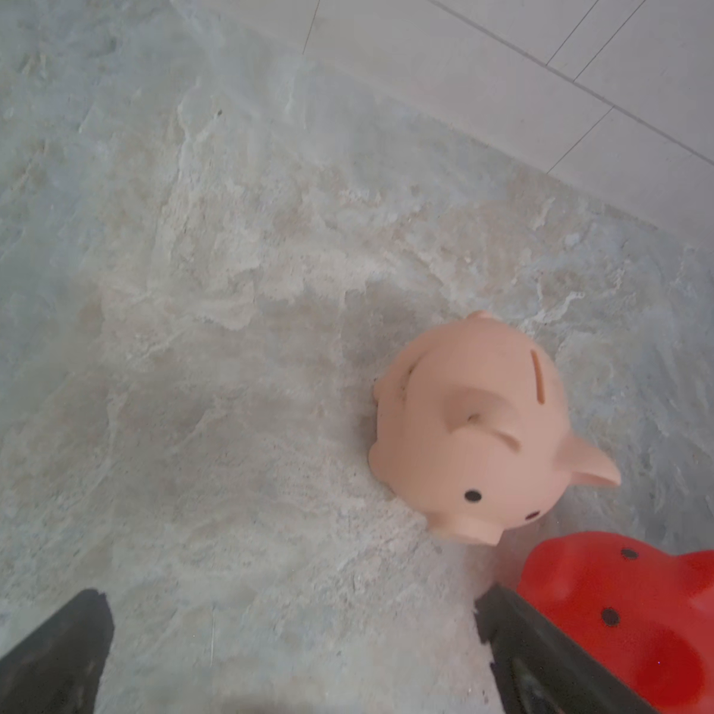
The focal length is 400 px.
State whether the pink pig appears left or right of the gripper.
right
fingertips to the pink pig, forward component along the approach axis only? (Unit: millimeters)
88
